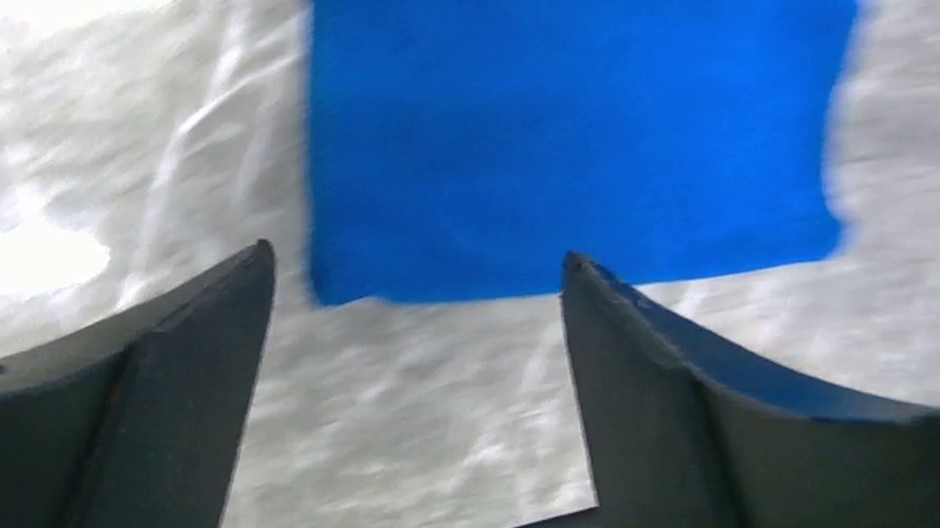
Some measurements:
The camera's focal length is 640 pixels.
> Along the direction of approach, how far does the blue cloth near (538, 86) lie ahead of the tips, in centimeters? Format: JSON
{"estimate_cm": 14.3}
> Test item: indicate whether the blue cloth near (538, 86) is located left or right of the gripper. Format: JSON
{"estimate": "right"}
